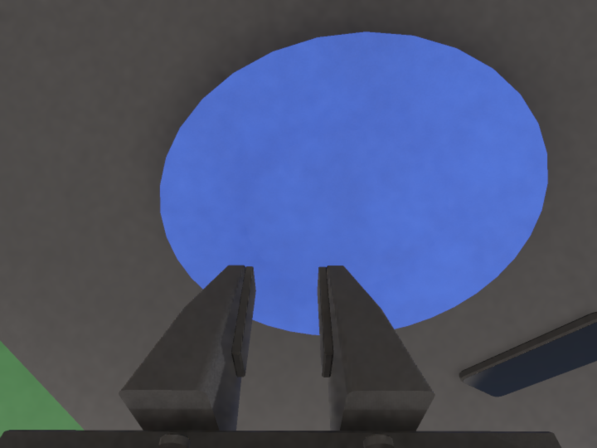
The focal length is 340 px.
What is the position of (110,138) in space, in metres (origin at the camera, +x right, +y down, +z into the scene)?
(-0.104, -0.048, 0.189)

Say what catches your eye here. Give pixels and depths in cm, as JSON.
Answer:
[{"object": "plate", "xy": [356, 177], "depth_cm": 19.8}, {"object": "phone", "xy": [536, 359], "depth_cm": 32.1}]

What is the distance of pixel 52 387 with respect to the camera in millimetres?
393

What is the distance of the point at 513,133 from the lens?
0.169 m

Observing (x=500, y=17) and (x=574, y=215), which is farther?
(x=574, y=215)

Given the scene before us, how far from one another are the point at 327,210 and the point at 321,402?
0.298 m

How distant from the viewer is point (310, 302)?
10.54 inches

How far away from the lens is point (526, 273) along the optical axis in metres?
0.256

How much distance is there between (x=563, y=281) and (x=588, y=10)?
0.195 m

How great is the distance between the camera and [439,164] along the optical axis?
0.192 metres

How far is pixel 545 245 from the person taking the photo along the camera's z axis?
0.237 m

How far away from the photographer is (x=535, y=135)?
0.549 ft

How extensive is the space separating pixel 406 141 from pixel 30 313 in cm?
33.9

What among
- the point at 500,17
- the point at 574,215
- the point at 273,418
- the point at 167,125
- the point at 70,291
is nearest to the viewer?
the point at 500,17

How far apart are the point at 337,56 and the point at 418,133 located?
0.061m

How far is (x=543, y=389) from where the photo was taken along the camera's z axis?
1.243 feet

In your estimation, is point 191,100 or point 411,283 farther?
point 411,283

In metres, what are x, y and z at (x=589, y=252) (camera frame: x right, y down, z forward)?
(0.206, 0.020, 0.241)
